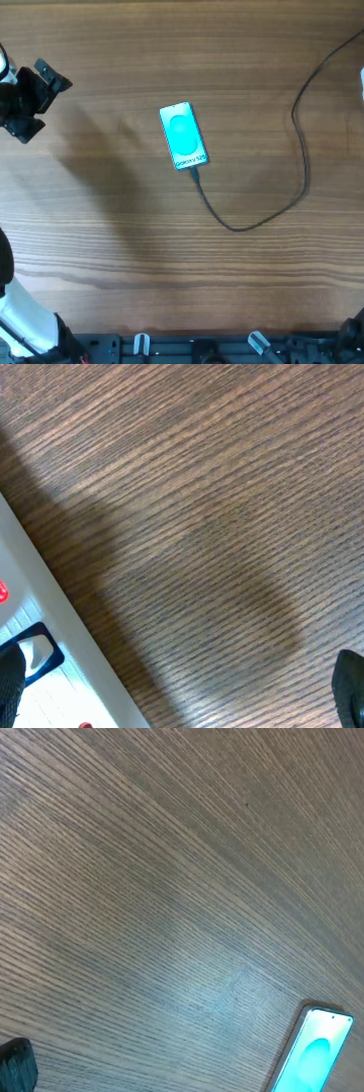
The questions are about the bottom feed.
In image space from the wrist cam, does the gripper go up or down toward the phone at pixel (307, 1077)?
Down
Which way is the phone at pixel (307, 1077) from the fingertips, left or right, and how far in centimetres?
Right 8.5 cm
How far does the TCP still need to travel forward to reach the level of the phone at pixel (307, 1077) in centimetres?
About 15.9 cm
